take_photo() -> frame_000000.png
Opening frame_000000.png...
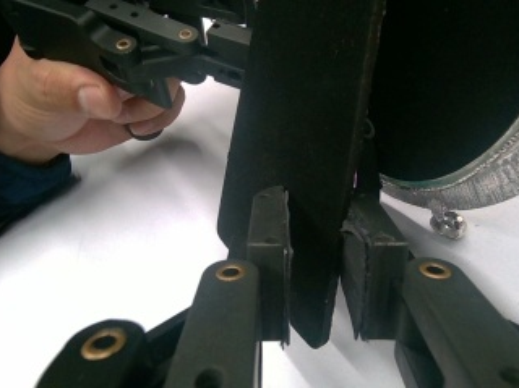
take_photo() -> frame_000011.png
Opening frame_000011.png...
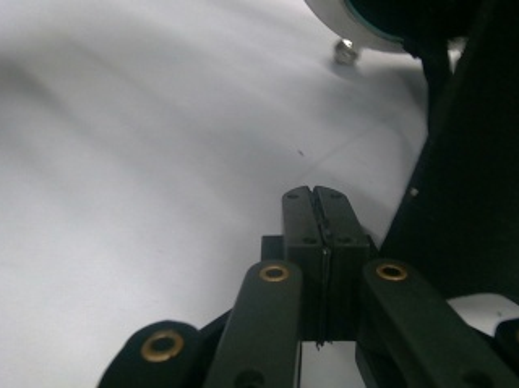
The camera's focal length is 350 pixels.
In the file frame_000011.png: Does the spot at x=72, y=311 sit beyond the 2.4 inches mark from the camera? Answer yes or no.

yes

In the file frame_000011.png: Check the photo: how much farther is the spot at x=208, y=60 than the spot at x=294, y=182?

roughly 1.5 inches

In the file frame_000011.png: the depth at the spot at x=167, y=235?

roughly 4.7 inches

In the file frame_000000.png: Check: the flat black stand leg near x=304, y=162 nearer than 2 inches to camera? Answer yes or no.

no

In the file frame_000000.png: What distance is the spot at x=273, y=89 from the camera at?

roughly 4.0 inches

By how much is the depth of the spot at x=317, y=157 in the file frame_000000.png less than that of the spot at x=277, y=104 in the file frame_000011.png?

2.4 inches

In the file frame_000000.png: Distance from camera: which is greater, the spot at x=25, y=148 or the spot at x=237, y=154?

the spot at x=25, y=148

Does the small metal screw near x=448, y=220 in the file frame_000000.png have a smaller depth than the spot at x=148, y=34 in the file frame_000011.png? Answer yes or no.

yes

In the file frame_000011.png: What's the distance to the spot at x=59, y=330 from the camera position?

roughly 4.1 inches

